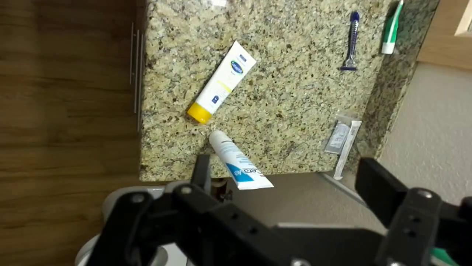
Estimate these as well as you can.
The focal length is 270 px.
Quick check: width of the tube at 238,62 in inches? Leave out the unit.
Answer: 1.9
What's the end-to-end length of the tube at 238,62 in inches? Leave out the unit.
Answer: 6.4
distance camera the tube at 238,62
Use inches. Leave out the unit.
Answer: 20.4
